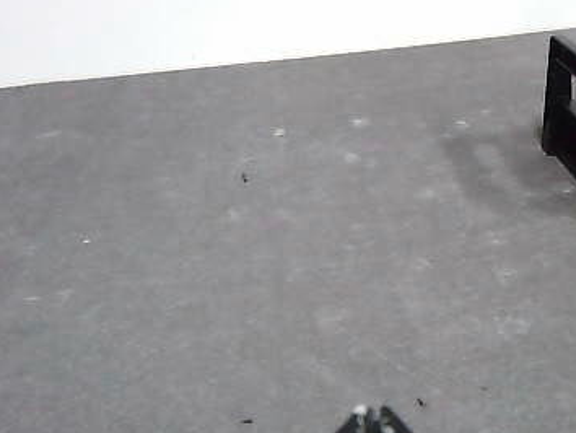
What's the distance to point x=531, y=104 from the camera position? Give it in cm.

59.1 cm

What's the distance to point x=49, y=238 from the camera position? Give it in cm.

47.6 cm

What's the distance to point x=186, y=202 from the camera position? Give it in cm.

50.0 cm

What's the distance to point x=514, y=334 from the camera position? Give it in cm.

33.5 cm

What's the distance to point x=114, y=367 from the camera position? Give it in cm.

35.2 cm

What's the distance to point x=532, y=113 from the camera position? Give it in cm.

57.7 cm

